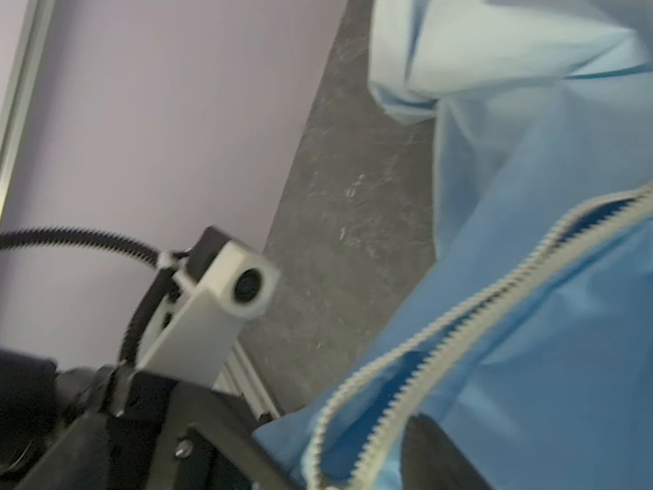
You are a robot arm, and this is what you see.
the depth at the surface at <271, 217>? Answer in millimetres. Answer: 787 millimetres.
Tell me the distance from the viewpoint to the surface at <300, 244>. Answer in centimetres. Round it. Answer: 66 centimetres.
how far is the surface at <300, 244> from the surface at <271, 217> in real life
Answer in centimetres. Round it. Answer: 14 centimetres.
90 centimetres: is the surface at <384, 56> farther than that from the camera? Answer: No.
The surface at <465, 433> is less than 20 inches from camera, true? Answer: Yes.
